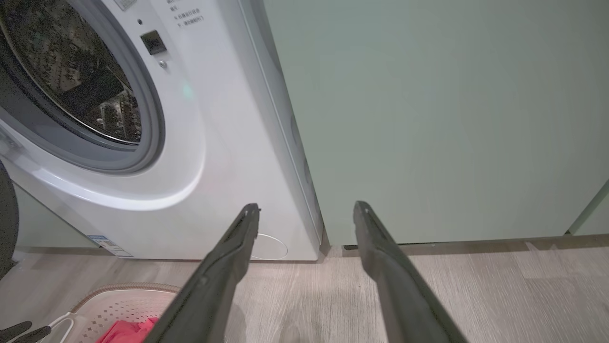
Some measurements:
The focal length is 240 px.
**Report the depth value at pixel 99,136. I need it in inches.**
About 18.2 inches.

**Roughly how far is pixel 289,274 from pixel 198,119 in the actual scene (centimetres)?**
It's about 39.8 centimetres.

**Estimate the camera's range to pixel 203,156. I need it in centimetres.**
The camera is 34.6 centimetres from pixel 203,156.

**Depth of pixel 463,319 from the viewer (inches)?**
About 15.9 inches from the camera.

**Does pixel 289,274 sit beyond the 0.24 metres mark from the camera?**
Yes

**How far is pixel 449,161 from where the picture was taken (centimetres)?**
It's roughly 31.0 centimetres from the lens.

